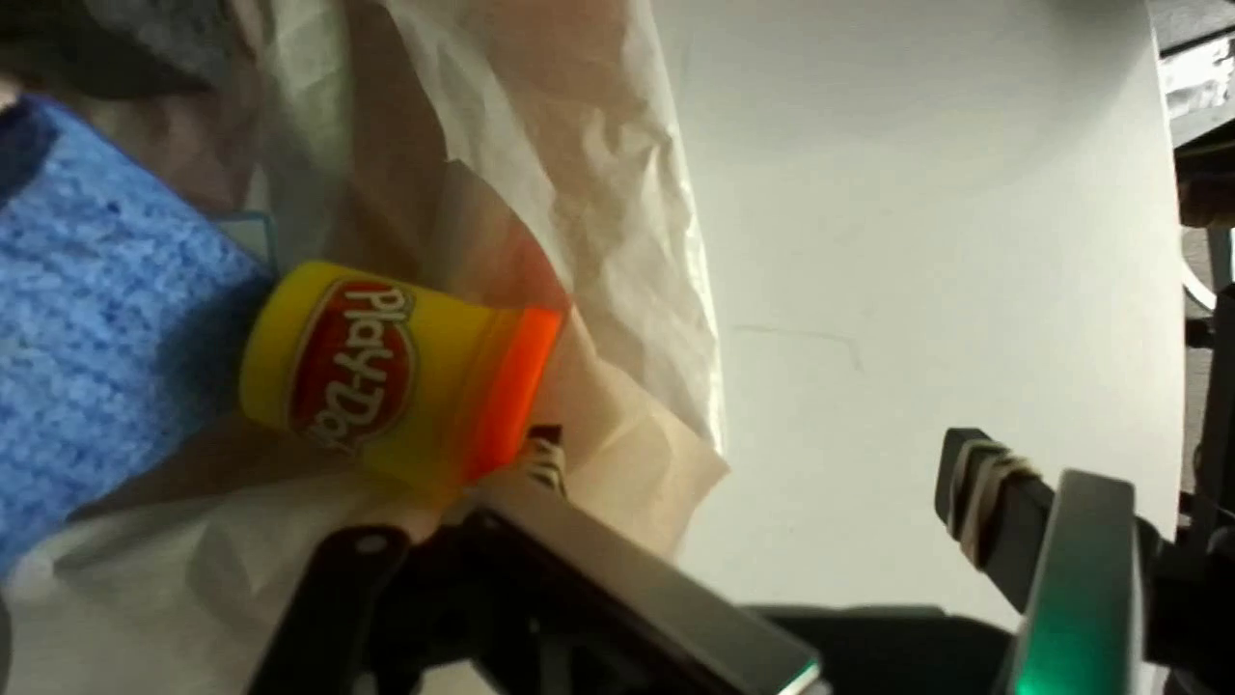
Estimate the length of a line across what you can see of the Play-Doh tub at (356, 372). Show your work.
Actual size: about 3.6 cm
Edge pixels: (361, 458), (421, 287)
Size in the image = sqrt((421 - 361)^2 + (458 - 287)^2) = 181 px
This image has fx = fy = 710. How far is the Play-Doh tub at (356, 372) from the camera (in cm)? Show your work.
Depth = focal length * actual size / size in the image = 710 * 3.6 / 181 = 14.1 cm
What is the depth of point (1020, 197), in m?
0.207
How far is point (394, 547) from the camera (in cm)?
10.1
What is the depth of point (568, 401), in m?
0.161
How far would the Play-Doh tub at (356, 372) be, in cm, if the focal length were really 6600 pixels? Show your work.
Depth = focal length * actual size / size in the image = 6600 * 3.6 / 181 = 131.3 cm
